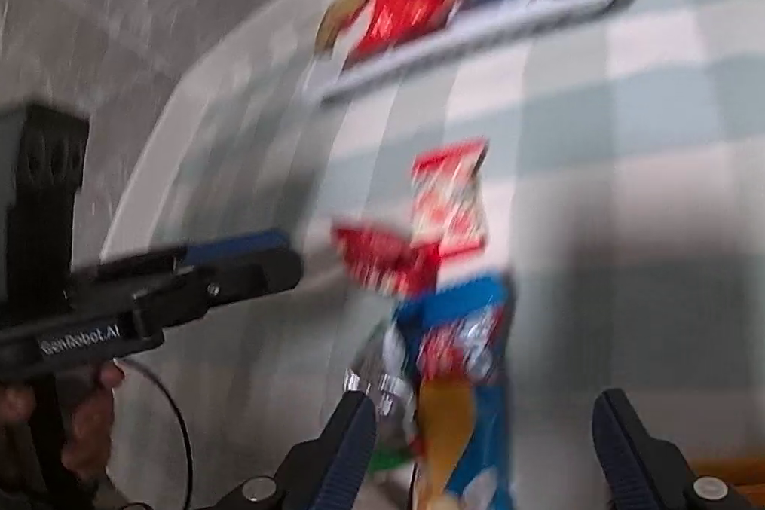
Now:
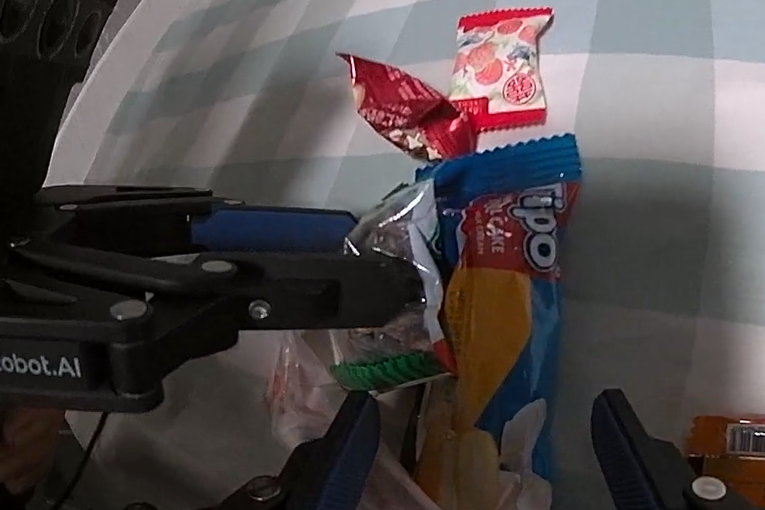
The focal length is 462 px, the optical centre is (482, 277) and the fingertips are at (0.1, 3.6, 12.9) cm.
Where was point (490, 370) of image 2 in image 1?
[450, 451]
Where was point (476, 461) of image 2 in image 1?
out of view
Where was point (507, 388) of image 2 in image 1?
[464, 462]
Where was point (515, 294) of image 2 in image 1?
[462, 397]
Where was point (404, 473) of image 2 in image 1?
out of view
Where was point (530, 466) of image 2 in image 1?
out of view
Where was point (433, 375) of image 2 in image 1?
[413, 459]
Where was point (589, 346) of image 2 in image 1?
[527, 424]
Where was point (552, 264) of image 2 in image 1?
[488, 370]
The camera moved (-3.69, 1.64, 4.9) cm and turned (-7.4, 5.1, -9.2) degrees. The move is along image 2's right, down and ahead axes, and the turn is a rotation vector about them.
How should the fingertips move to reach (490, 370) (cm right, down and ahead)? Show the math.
Match in image 1: (450, 451)
Lens distortion: small
Corrected for the turn = (450, 451) rotated by (7.4, -5.1, 9.2) degrees = (388, 377)
Parallax in x = 388 - 490 = -102 px
Pixels from centre = 388 - 482 = -94 px
Depth = (focal length * move right - pixels from centre * move ahead) / parallax = (462 * (-3.69) - (-94) * 4.9) / (-102) = (-1704.78 - (-460.6)) / (-102) = -1244.18 / (-102) = 12.2 cm
Right of the camera = (x - centre x) * depth / focal length = (490 - 482) * 12.2 / 462 = 0.2 cm
Down from the camera = (y - centre y) * depth / focal length = (370 - 277) * 12.2 / 462 = 2.5 cm
From the fingertips = (right, down, depth) - fingertips = (0.2, 2.5, 12.2) - (0.1, 3.6, 12.9) = (0.1, -1.1, -0.7) cm
Between the fingers? maybe
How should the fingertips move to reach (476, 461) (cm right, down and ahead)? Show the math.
Match in image 1: out of view, so can't triangulate
Estimated depth: about 11.0 cm
Right of the camera: about -0.2 cm
Down from the camera: about 4.6 cm
From the fingertips = (right, down, depth) - fingertips = (-0.2, 4.6, 11.0) - (0.1, 3.6, 12.9) = (-0.3, 1.0, -1.9) cm
Between the fingers? yes
